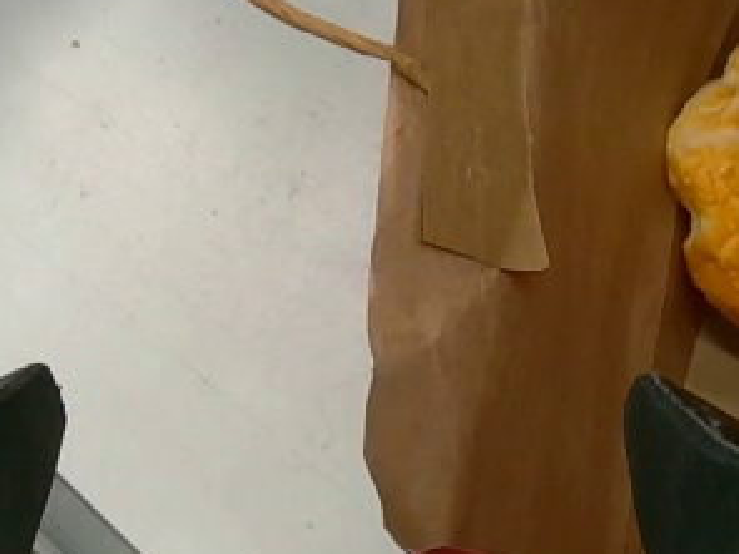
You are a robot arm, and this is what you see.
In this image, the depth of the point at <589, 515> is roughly 30 cm.
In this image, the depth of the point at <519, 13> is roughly 27 cm.
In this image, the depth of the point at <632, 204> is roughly 37 cm.
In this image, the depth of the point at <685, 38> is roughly 39 cm.
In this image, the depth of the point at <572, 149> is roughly 31 cm.
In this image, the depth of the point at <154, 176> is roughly 57 cm.
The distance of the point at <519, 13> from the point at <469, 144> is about 5 cm.
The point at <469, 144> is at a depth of 24 cm.
